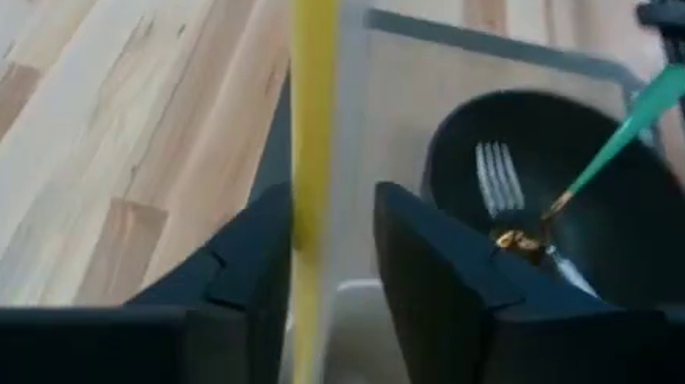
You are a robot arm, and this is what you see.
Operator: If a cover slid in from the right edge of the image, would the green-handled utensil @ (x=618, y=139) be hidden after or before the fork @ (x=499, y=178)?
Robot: before
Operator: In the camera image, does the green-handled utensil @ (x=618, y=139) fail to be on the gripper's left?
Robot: yes
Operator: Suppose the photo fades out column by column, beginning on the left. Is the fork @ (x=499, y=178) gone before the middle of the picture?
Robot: no
